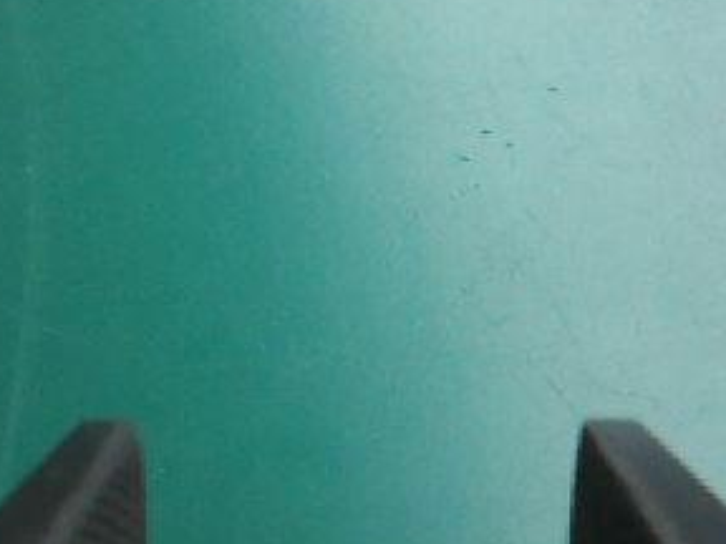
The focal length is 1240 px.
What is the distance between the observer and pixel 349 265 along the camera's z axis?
1.418 ft

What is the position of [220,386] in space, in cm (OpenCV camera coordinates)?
(-4.7, 3.8, 41.9)

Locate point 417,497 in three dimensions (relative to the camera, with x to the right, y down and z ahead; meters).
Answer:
(0.017, 0.069, 0.389)

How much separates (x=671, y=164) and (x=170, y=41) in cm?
20.5

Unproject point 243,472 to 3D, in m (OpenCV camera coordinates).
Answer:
(-0.038, 0.064, 0.403)

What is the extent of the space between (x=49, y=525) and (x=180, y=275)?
0.351 m

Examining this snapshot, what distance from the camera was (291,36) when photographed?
19.20 inches

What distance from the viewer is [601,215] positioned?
1.391 ft

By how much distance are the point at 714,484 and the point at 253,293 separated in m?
0.163

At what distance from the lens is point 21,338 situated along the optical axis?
443 mm

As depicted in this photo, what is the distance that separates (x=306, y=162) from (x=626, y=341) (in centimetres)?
13.4

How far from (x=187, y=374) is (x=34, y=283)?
0.241ft

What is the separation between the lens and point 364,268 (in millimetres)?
430

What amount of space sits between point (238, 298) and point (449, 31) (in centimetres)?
13.4

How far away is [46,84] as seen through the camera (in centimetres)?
50.0

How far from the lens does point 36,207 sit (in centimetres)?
47.0

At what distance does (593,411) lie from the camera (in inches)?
15.42

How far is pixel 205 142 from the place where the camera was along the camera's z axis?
0.470 meters
